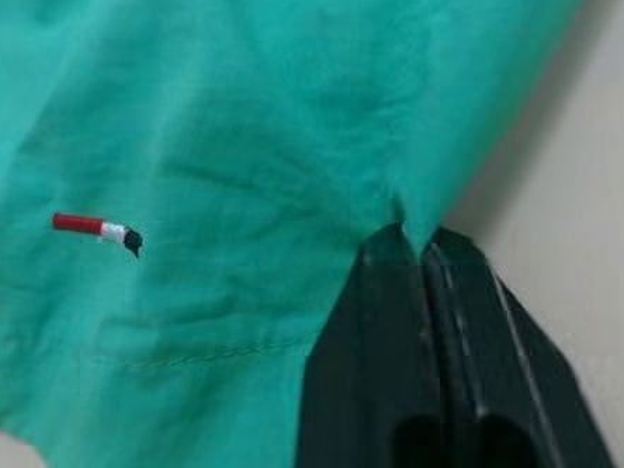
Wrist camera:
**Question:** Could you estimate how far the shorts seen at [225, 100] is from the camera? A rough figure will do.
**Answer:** 9 cm

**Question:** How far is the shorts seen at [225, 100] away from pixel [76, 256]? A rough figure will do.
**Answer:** 5 cm

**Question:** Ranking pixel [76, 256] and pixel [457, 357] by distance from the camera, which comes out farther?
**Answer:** Pixel [76, 256]

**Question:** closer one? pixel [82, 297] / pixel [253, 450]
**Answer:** Pixel [253, 450]

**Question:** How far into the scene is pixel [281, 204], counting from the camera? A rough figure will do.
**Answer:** 9 cm

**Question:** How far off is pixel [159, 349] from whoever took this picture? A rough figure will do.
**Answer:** 10 cm

